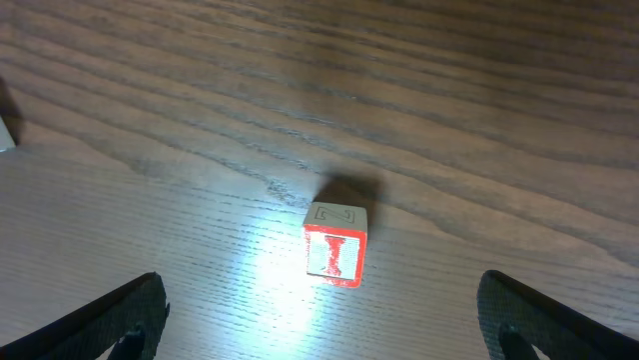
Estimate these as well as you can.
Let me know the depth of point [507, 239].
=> 6.6 in
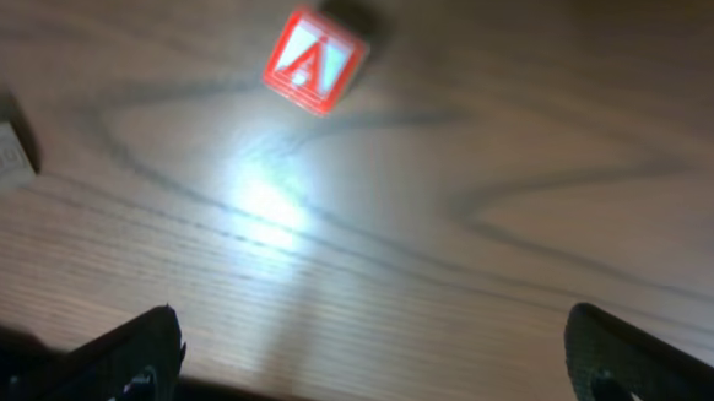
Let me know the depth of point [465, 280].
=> 8.4 in
